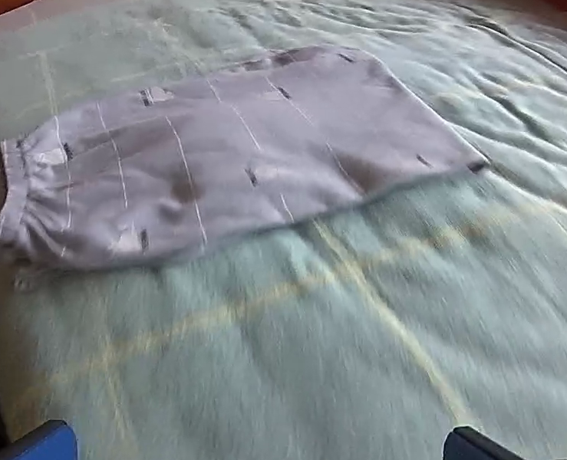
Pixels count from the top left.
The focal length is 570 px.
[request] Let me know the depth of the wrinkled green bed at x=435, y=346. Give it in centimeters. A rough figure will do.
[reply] 28 cm.
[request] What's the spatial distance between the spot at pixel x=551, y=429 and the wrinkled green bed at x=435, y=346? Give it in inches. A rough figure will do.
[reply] About 3 in, straight-line.
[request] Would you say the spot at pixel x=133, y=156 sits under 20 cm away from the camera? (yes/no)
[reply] No.
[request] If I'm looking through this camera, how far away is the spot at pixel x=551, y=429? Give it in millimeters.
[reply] About 239 mm.
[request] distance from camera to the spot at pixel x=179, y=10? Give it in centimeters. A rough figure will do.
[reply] The camera is 68 cm from the spot at pixel x=179, y=10.
